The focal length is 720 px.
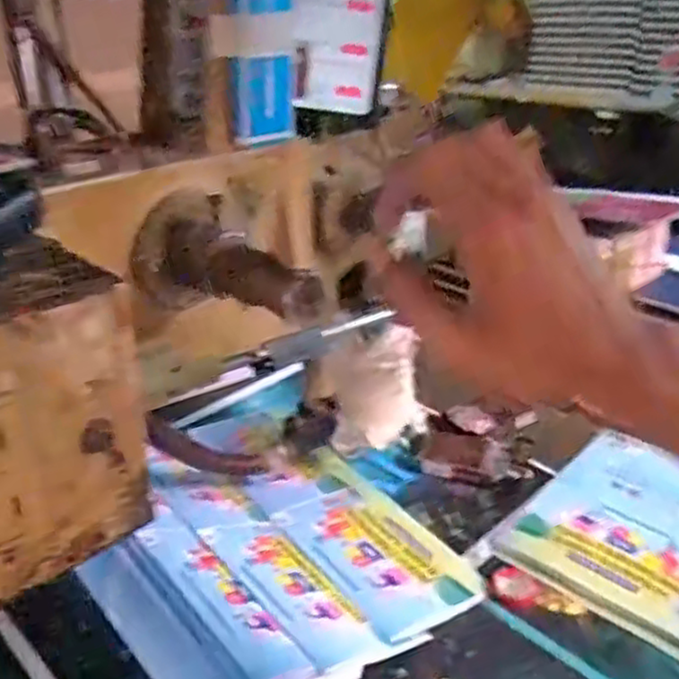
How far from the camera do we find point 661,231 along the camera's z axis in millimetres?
1719

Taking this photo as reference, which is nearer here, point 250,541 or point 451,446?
point 250,541

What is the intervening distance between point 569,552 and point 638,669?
96 millimetres

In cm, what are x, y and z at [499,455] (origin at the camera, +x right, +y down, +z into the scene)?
(15.0, 10.9, 69.2)

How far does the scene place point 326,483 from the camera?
0.655 meters

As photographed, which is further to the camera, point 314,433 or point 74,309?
point 314,433

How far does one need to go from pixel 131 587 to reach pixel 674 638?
14.91 inches

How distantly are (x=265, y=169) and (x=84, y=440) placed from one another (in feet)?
0.734

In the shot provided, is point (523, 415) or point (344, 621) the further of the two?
point (523, 415)

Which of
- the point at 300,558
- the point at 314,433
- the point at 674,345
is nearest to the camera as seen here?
the point at 300,558

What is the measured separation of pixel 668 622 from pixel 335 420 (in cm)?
29.3

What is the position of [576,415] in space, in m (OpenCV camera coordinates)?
(0.224, 0.072, 0.696)

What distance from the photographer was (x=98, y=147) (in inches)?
16.09

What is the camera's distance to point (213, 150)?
1.432 ft

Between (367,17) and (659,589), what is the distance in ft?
1.528

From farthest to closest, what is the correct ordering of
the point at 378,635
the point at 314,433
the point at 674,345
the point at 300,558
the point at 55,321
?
the point at 674,345 → the point at 314,433 → the point at 300,558 → the point at 378,635 → the point at 55,321

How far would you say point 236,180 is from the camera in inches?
17.61

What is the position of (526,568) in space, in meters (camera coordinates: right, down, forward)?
(0.145, 0.177, 0.571)

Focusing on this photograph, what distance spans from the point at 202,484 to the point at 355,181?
0.940 feet

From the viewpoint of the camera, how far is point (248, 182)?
1.488 feet

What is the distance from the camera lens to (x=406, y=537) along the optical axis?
596 mm

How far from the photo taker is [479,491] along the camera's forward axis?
0.649 meters

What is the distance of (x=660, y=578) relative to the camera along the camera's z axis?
559 mm
